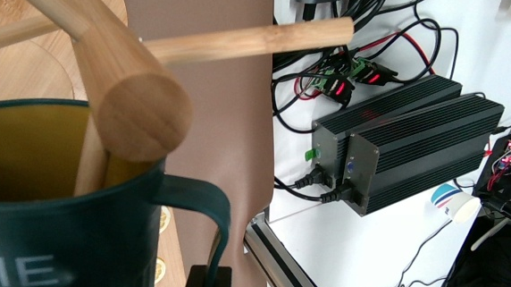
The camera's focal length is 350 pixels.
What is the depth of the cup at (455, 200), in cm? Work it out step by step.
Actual size ≈ 5.7 cm
Endpoints: (445, 213), (463, 192)
Size in pixels = √((463 - 445)² + (213 - 192)²) = 28 px
Distance = focal length × actual size / size in pixels = 350 × 5.7 / 28 = 71.2 cm
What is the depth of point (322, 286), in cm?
80.8
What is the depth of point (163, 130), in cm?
9.1
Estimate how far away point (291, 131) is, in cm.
51.6
